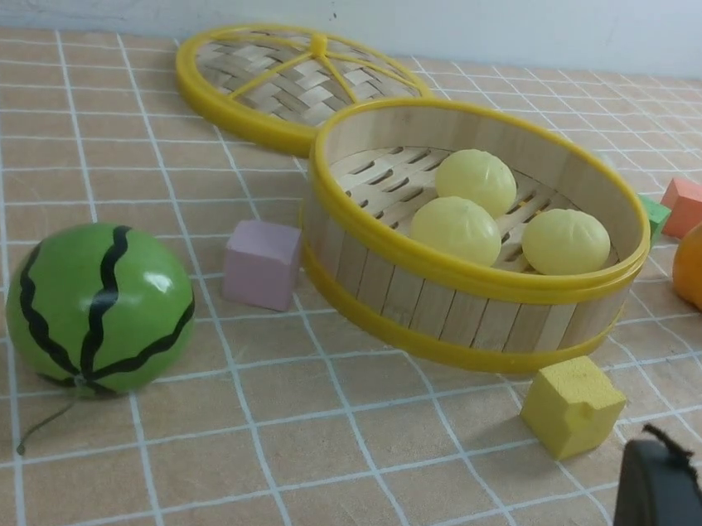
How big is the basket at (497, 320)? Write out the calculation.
Real size ~ 19.2 cm
Edge pixels: (312, 189), (629, 287)
Apparent size = sqrt((629 - 312)**2 + (287 - 189)**2) = 332 px
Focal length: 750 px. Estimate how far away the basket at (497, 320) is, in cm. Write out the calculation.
Distance from the camera = focal length * real size / apparent size = 750 * 19.2 / 332 = 43.4 cm
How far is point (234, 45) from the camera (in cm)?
62.7
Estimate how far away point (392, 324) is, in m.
0.421
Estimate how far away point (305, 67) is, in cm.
61.9
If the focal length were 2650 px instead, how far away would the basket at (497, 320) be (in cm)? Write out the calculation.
Distance from the camera = focal length * real size / apparent size = 2650 * 19.2 / 332 = 153.3 cm
